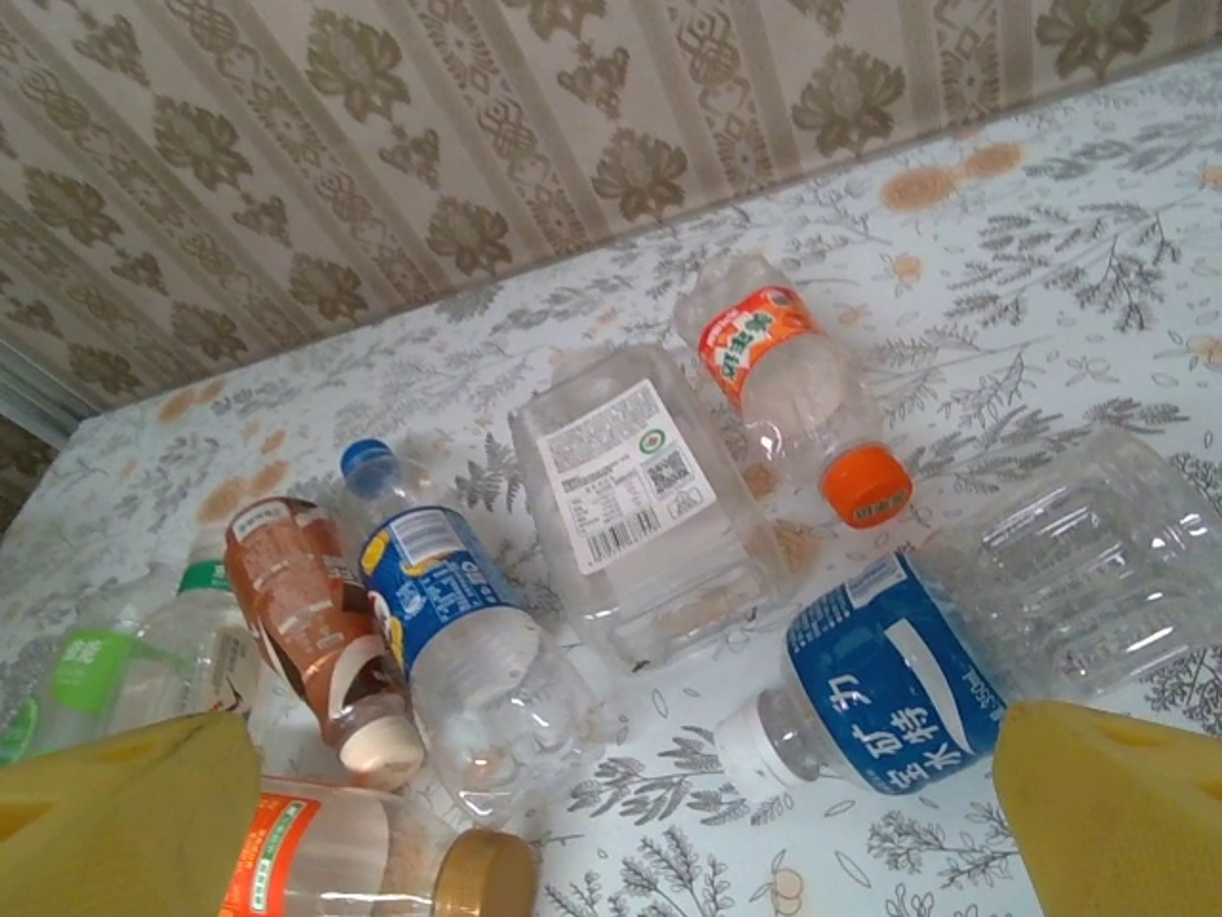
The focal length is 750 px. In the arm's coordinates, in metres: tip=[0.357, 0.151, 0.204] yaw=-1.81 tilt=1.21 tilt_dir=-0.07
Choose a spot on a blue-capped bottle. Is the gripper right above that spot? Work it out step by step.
Blue-capped bottle: at (506, 715)
Spot straight below the gripper: below the image
Gap right in the image ≈ -0.104 m
Gap up in the image ≈ 0.075 m
Image right, in the arm's axes = (cos(yaw), sin(yaw)) = (cos(-1.81), sin(-1.81)) = (-0.237, -0.972)
Image up, in the arm's axes = (-sin(yaw), cos(yaw)) = (0.972, -0.237)
Move = gap right × image right + gap up × image up = -0.104 × (-0.237, -0.972) + 0.075 × (0.972, -0.237) = (0.098, 0.083) m
Target = tip + move = (0.357, 0.151) + (0.098, 0.083) = (0.455, 0.234) m
Length of the move = √(0.098² + 0.083²) = 0.128 m
Lined up (within 0.02 m)? 0.128 ≥ 0.02, so no
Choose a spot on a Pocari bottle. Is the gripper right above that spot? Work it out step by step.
Pocari bottle: at (1079, 583)
Spot straight below the gripper: below the image
Gap right in the image ≈ 0.081 m
Gap up in the image ≈ 0.070 m
Image right, in the arm's axes = (cos(yaw), sin(yaw)) = (cos(-1.81), sin(-1.81)) = (-0.237, -0.972)
Image up, in the arm's axes = (-sin(yaw), cos(yaw)) = (0.972, -0.237)
Move = gap right × image right + gap up × image up = 0.081 × (-0.237, -0.972) + 0.070 × (0.972, -0.237) = (0.049, -0.095) m
Target = tip + move = (0.357, 0.151) + (0.049, -0.095) = (0.406, 0.056) m
Length of the move = √(0.049² + (-0.095)²) = 0.107 m
Lined up (within 0.02 m)? 0.107 ≥ 0.02, so no
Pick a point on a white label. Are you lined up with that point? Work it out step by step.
White label: at (625, 476)
Spot straight below the gripper: below the image
Gap right in the image ≈ -0.056 m
Gap up in the image ≈ 0.169 m
Image right, in the arm's axes = (cos(yaw), sin(yaw)) = (cos(-1.81), sin(-1.81)) = (-0.237, -0.972)
Image up, in the arm's axes = (-sin(yaw), cos(yaw)) = (0.972, -0.237)
Move = gap right × image right + gap up × image up = -0.056 × (-0.237, -0.972) + 0.169 × (0.972, -0.237) = (0.178, 0.014) m
Target = tip + move = (0.357, 0.151) + (0.178, 0.014) = (0.535, 0.165) m
Length of the move = √(0.178² + 0.014²) = 0.179 m
Lined up (within 0.02 m)? 0.179 ≥ 0.02, so no
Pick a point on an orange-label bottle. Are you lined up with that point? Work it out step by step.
Orange-label bottle: at (770, 316)
Spot straight below the gripper: below the image
Gap right in the image ≈ 0.019 m
Gap up in the image ≈ 0.226 m
Image right, in the arm's axes = (cos(yaw), sin(yaw)) = (cos(-1.81), sin(-1.81)) = (-0.237, -0.972)
Image up, in the arm's axes = (-sin(yaw), cos(yaw)) = (0.972, -0.237)
Move = gap right × image right + gap up × image up = 0.019 × (-0.237, -0.972) + 0.226 × (0.972, -0.237) = (0.215, -0.072) m
Target = tip + move = (0.357, 0.151) + (0.215, -0.072) = (0.572, 0.079) m
Length of the move = √(0.215² + (-0.072)²) = 0.227 m
Lined up (within 0.02 m)? 0.227 ≥ 0.02, so no
